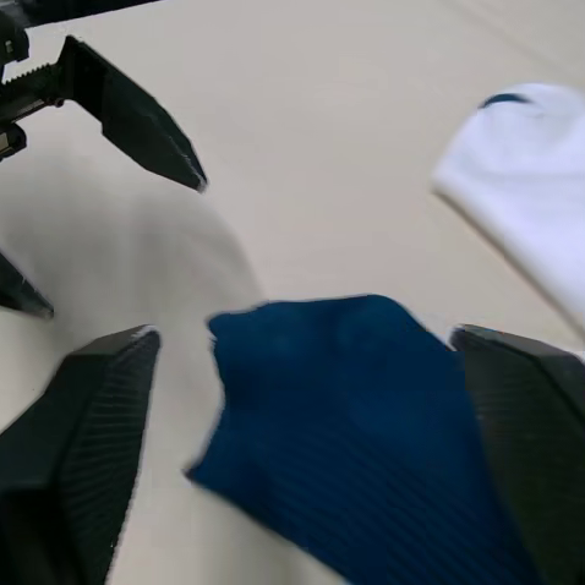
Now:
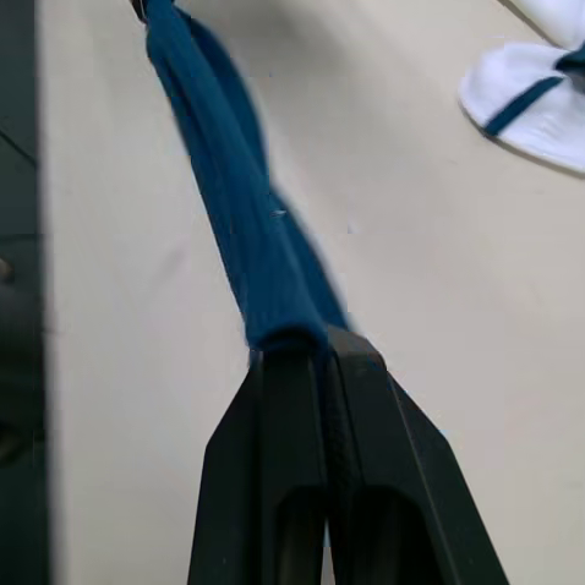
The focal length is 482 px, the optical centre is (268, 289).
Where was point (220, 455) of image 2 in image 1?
on the gripper
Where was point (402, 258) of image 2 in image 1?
out of view
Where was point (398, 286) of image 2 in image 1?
out of view
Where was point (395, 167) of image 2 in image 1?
out of view
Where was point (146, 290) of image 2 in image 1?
out of view
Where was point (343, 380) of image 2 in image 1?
on the gripper
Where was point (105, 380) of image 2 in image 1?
out of view
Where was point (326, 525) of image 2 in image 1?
on the gripper
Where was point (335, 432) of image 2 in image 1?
on the gripper
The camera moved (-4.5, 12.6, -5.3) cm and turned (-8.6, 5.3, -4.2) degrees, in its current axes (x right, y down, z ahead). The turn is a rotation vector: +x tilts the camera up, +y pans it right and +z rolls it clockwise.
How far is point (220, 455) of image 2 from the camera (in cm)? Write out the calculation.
In image 1: it moves with the camera, so can't triangulate
Estimated depth ≈ 6.5 cm
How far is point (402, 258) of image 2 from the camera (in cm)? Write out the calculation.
In image 1: out of view, so can't triangulate
Estimated depth ≈ 17.0 cm
